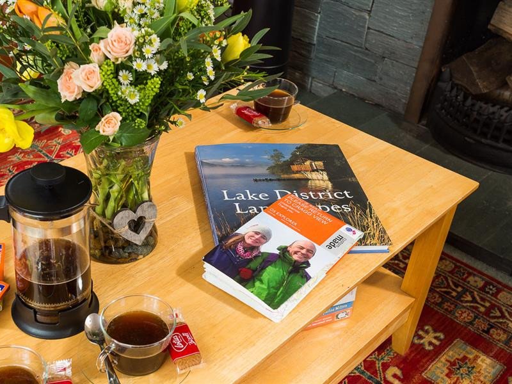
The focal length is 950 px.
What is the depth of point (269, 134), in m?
1.66
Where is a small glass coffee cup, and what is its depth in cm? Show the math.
Position in the image: (136, 333)
Endpoints: (121, 372), (150, 295)
Apparent size = √((150 − 121)² + (372 − 295)²) = 82 px
Physical size ≈ 10.2 cm
Depth = focal length × physical size ÷ apparent size = 950 × 10.2 ÷ 82 = 118.2 cm
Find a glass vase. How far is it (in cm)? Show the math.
Position in the image: (122, 202)
Endpoints: (120, 262), (123, 147)
Apparent size = √((123 − 120)² + (262 − 147)²) = 115 px
Physical size ≈ 15.6 cm
Depth = focal length × physical size ÷ apparent size = 950 × 15.6 ÷ 115 = 128.9 cm
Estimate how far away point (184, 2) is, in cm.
116.5
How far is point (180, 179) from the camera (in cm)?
151.9
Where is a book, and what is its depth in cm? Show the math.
Position in the image: (279, 178)
Endpoints: (198, 170), (371, 205)
Apparent size = √((371 − 198)² + (205 − 170)²) = 177 px
Physical size ≈ 27.7 cm
Depth = focal length × physical size ÷ apparent size = 950 × 27.7 ÷ 177 = 148.7 cm
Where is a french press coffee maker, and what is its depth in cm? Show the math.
Position in the image: (45, 247)
Endpoints: (32, 168), (59, 338)
Apparent size = √((59 − 32)² + (338 − 168)²) = 172 px
Physical size ≈ 21.4 cm
Depth = focal length × physical size ÷ apparent size = 950 × 21.4 ÷ 172 = 118.2 cm
